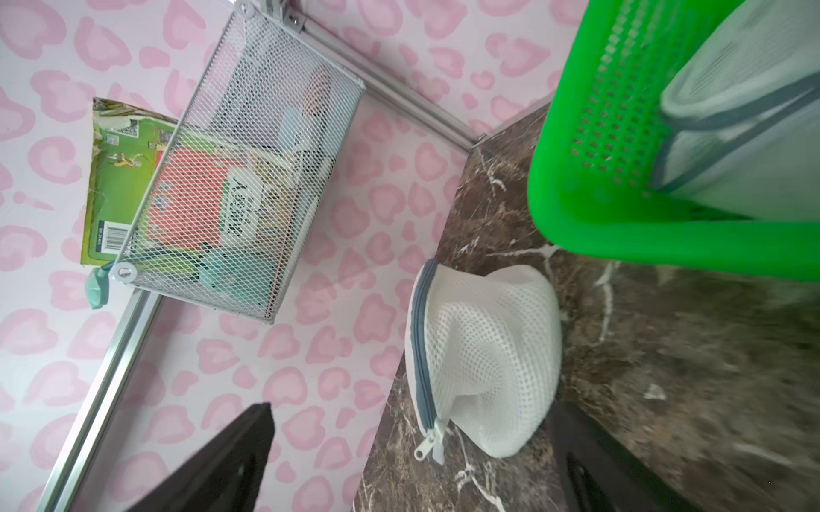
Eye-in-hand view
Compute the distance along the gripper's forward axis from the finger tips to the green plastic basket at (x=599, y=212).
Approx. 11.4 centimetres.
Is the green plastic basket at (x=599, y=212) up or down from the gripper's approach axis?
Move up.
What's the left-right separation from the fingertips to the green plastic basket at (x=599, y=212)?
Close to 12.2 centimetres to the right.
